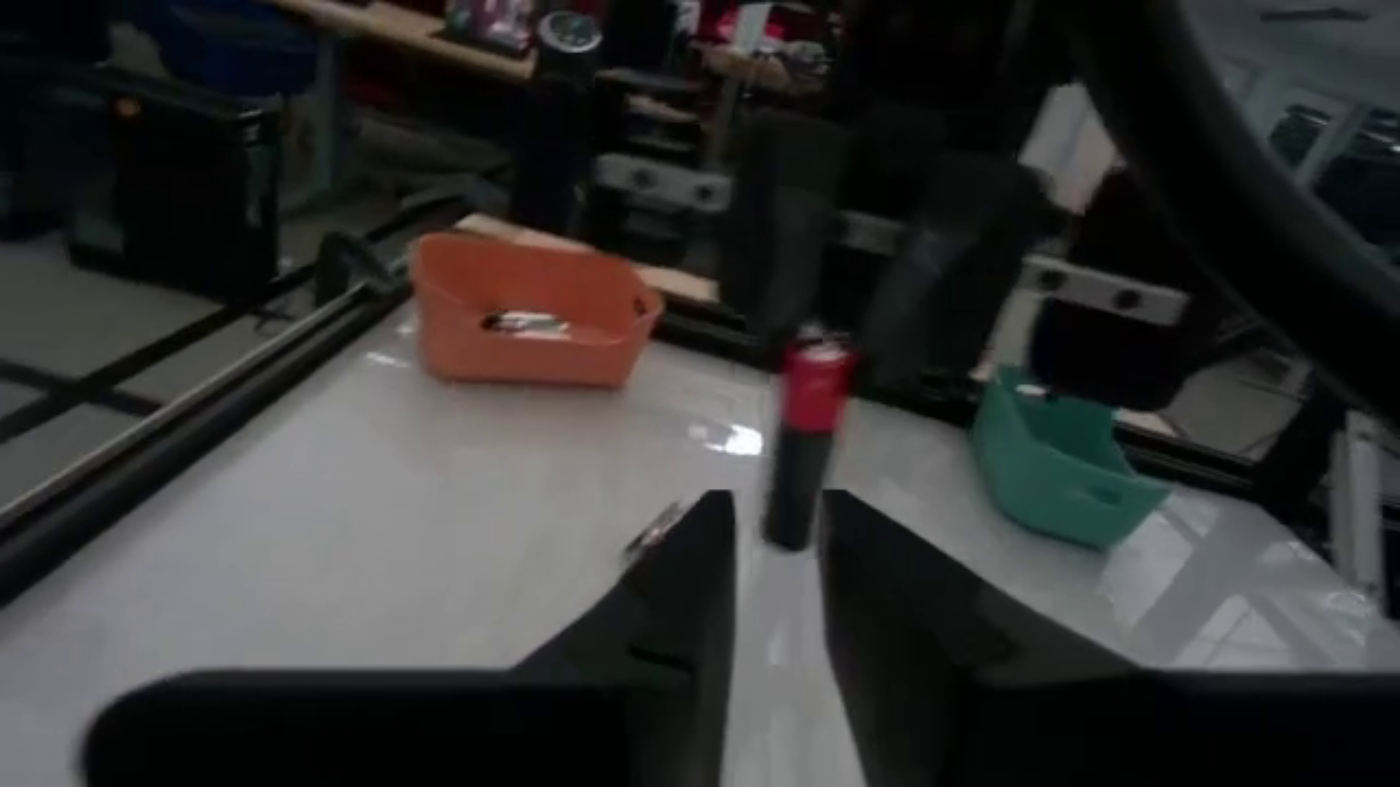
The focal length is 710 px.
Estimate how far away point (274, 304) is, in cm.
210.9
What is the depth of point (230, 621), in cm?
25.7
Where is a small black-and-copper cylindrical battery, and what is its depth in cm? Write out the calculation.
Position in the image: (819, 363)
Edges: (776, 438), (830, 448)
Size in pixels = √((830 - 776)² + (448 - 438)²) = 55 px
Physical size ≈ 1.1 cm
Distance = focal length · physical size / size in pixels = 710 · 1.1 / 55 = 14.2 cm
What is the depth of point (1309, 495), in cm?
57.8
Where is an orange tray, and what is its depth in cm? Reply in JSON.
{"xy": [484, 276], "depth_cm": 49.7}
